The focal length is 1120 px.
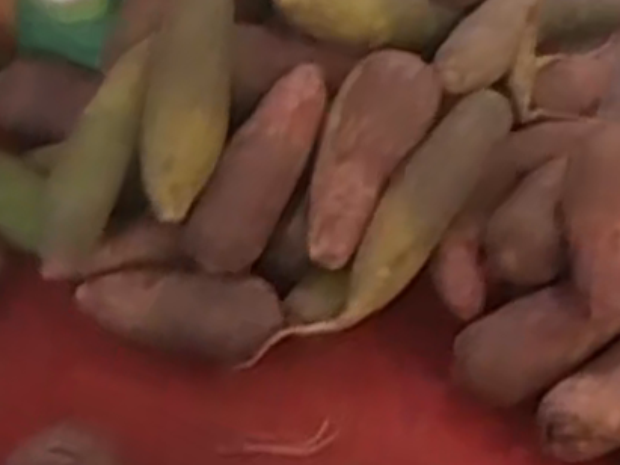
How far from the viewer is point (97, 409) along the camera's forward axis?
2.690ft

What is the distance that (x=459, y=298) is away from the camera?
0.864 m

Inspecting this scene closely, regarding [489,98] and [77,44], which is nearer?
[489,98]

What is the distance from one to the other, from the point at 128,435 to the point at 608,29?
2.295ft

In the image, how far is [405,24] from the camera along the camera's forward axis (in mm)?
961

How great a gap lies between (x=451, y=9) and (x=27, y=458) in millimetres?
529

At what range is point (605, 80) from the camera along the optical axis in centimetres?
112.3

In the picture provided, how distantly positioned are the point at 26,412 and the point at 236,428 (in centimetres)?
15.1

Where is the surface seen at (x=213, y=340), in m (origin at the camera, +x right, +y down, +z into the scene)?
(-0.071, 0.080, 0.830)

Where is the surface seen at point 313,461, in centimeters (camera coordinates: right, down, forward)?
(0.2, 16.6, 82.7)

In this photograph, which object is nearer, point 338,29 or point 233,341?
point 233,341

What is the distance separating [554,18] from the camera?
1.173m

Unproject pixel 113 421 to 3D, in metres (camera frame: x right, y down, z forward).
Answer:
(-0.143, 0.138, 0.822)

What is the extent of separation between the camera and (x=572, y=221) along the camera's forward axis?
84.6 cm

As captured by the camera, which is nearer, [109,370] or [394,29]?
[109,370]

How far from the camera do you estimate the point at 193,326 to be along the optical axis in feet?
2.736

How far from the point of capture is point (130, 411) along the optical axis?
826mm

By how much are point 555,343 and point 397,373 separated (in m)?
0.119

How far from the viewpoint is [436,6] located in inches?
38.41

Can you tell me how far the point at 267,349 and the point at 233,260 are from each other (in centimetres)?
7.3

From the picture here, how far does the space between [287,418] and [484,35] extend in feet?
1.185
